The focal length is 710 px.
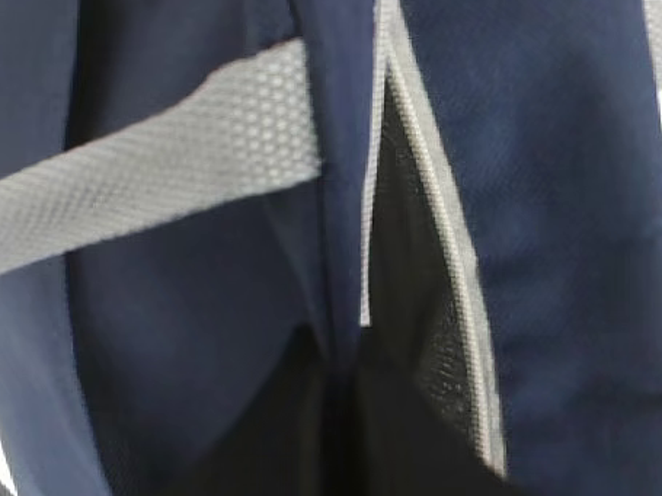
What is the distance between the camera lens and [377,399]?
9.3cm

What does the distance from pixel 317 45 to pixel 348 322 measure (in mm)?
42

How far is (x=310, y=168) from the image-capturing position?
0.348 ft

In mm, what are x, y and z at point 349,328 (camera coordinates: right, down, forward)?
(3, 12, 109)

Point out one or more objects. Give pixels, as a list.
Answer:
- grey handle (80, 194)

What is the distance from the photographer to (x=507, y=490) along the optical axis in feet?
0.24

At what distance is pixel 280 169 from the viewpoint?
10.6 centimetres

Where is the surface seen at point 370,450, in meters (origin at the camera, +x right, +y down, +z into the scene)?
(0.004, 0.023, 0.083)

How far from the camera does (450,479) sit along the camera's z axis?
0.247 feet

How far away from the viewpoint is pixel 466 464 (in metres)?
0.08

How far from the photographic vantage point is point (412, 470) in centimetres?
7.7

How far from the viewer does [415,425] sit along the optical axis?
0.09 meters
